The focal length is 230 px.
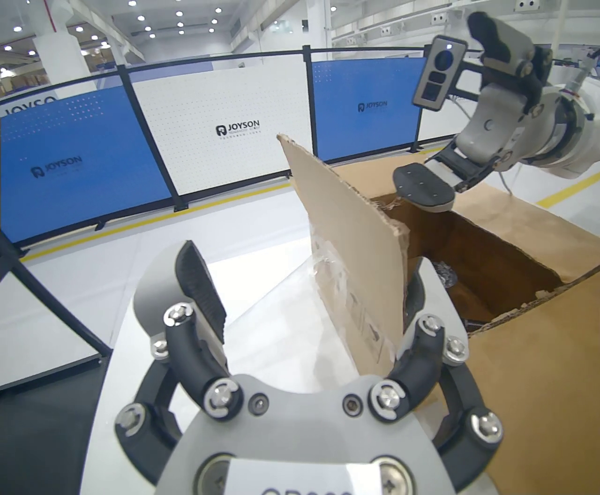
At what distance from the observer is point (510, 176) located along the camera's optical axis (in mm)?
2191

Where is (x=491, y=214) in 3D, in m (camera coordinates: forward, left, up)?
(0.290, -0.249, 0.044)

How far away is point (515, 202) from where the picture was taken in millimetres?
309

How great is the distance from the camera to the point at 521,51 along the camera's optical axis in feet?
0.39

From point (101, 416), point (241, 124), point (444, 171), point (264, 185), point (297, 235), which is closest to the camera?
point (444, 171)

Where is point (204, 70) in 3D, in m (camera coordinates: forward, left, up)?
(1.743, 0.832, 1.450)

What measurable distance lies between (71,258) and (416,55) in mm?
3909

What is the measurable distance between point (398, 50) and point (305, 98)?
118.8cm

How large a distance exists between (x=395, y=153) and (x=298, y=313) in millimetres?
3096

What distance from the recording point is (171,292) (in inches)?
3.24

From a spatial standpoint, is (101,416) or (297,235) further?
(297,235)

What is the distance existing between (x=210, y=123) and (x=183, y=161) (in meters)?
0.43

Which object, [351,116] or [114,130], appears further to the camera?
[351,116]

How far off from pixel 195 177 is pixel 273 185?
0.77m

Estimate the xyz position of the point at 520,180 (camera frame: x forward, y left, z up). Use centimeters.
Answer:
(210.1, -214.4, 67.3)

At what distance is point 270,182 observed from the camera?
8.278 feet

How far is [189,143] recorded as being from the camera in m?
1.96

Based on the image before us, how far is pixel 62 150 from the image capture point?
1.58 meters

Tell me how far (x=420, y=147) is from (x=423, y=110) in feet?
1.48

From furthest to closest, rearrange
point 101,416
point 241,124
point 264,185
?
1. point 264,185
2. point 241,124
3. point 101,416

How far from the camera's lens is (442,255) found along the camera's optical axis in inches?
17.69

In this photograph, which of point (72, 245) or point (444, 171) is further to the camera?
point (72, 245)

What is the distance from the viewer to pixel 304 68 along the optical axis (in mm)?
2029
